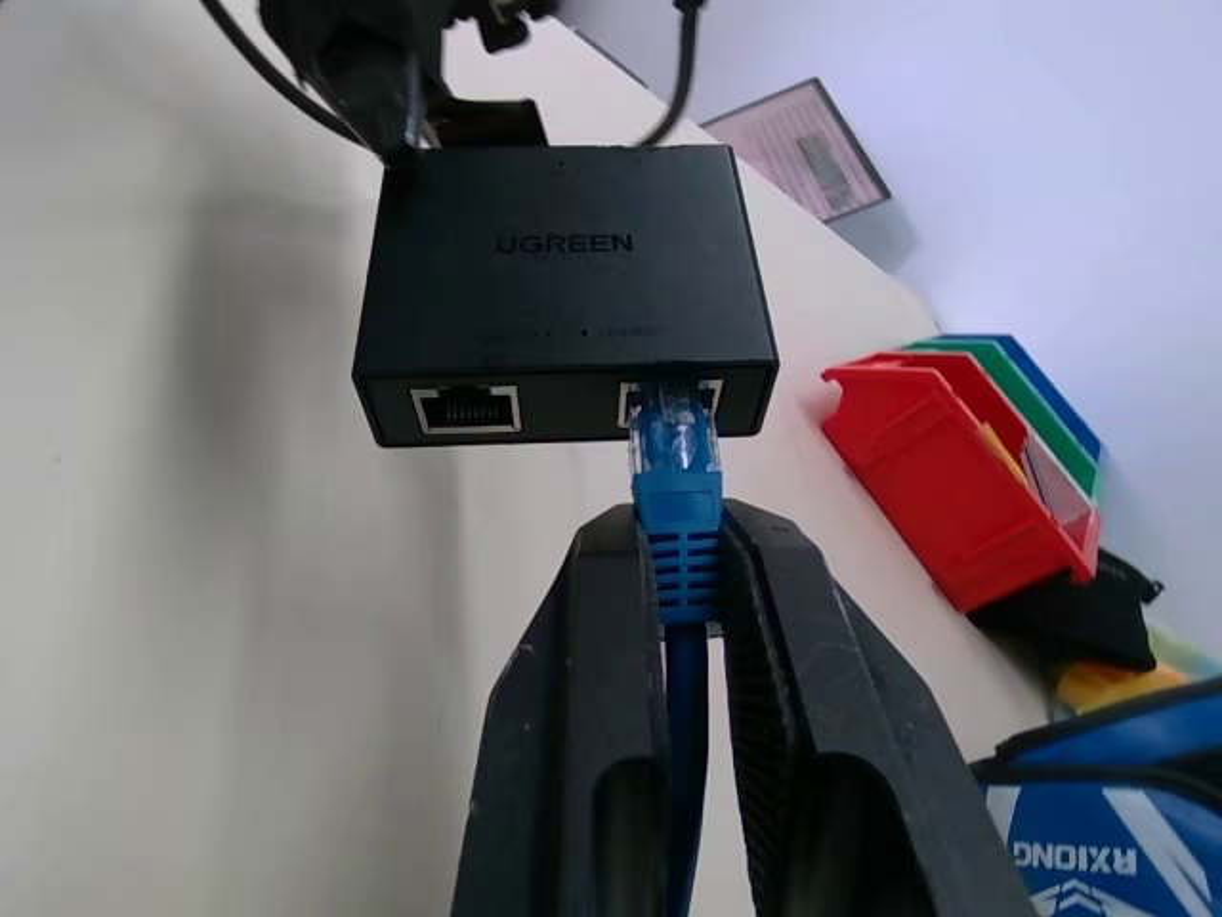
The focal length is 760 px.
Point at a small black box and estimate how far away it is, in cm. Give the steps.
Location: (548, 277)
Opposite edges: (364, 300), (761, 286)
Size in the image = sqrt((761 - 364)**2 + (300 - 286)**2) = 397 px
True size ~ 6.4 cm
Distance = focal length * true size / size in the image = 760 * 6.4 / 397 = 12.3 cm
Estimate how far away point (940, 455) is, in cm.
44.2
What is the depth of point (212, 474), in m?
0.189
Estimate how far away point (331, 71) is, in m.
0.139
